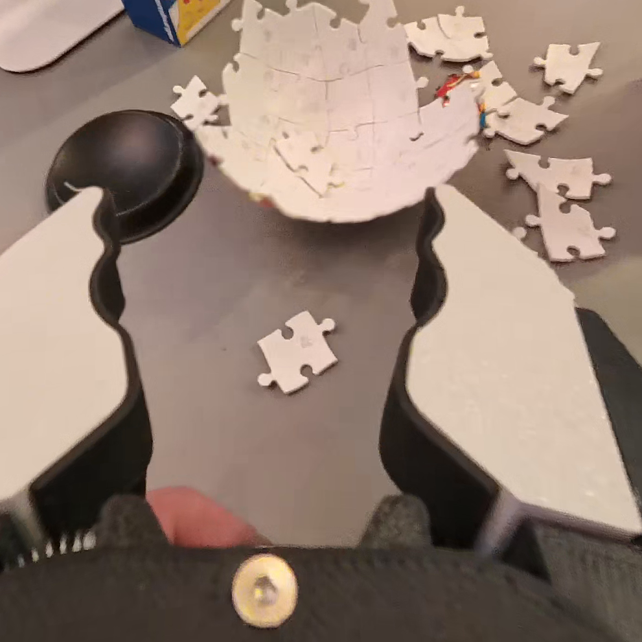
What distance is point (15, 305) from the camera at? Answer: 83 mm
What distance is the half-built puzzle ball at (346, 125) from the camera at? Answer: 246 mm
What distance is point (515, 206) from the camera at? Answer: 254 mm
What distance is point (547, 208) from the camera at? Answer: 250 mm
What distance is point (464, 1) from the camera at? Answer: 302 mm
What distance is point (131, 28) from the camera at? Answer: 311 mm
